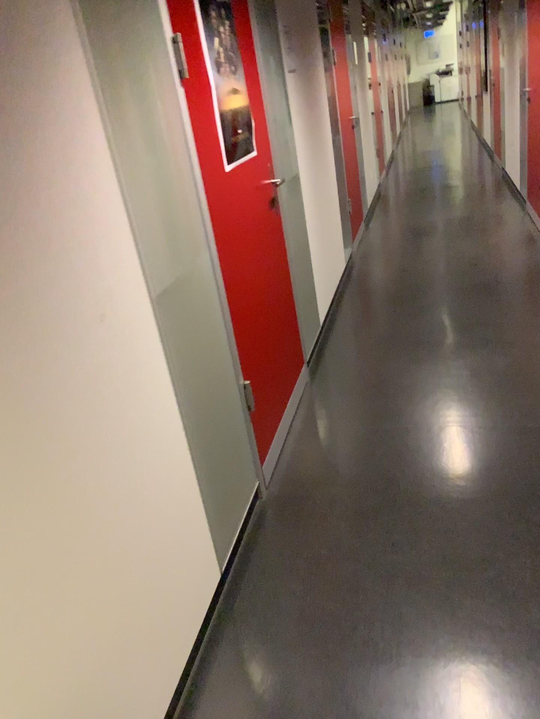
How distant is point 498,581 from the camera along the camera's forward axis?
5.87 ft

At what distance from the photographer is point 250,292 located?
7.91 ft

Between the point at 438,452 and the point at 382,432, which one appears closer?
the point at 438,452

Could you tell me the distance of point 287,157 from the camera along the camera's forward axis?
9.99 ft

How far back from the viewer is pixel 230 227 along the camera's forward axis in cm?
220

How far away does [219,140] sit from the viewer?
2105 millimetres

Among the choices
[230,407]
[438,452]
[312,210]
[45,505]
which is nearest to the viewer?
[45,505]

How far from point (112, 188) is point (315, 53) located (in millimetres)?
3175

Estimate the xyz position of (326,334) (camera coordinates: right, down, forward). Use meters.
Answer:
(0.36, -0.11, 3.76)

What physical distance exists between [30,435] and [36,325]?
20 cm

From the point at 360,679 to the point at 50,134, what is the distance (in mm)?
1499

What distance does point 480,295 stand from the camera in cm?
393

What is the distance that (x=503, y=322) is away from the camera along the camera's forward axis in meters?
3.47

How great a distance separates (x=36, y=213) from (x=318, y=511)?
1.53 metres

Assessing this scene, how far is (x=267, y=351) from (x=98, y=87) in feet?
4.68

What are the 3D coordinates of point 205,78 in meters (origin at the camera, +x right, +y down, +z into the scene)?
(-0.21, -0.90, 1.96)

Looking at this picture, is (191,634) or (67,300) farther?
(191,634)

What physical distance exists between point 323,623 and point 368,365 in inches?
68.1

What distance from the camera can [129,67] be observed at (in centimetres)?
148

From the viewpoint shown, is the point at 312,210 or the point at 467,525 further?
the point at 312,210

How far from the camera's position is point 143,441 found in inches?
57.3

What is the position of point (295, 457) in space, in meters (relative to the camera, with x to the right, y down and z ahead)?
(0.11, 0.45, 2.56)

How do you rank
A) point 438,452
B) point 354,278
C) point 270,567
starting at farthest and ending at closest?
point 354,278
point 438,452
point 270,567
